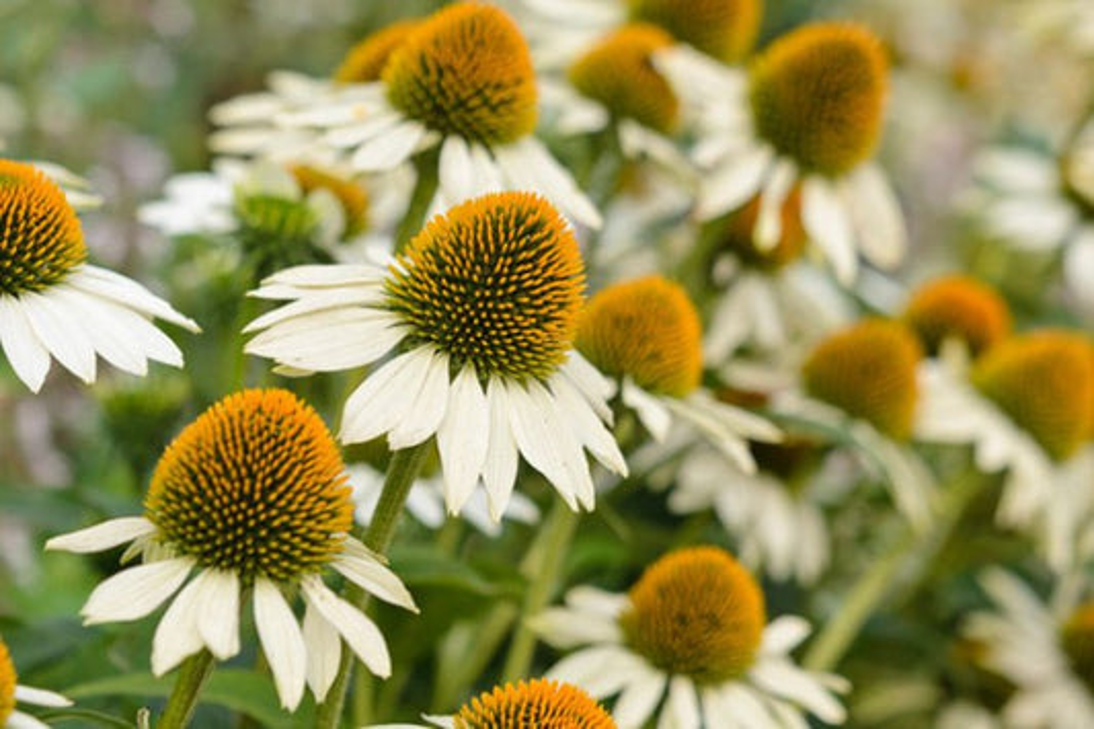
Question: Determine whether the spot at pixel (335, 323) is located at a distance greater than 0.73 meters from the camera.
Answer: No

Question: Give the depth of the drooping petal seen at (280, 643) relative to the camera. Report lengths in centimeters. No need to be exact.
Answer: 33 centimeters

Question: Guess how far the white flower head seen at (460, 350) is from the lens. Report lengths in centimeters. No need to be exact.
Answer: 37 centimeters

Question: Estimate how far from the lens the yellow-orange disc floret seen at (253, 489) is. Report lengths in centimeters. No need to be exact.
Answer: 34 centimeters

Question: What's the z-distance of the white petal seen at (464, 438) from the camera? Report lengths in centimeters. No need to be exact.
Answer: 36 centimeters

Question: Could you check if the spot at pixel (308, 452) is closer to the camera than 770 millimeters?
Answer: Yes

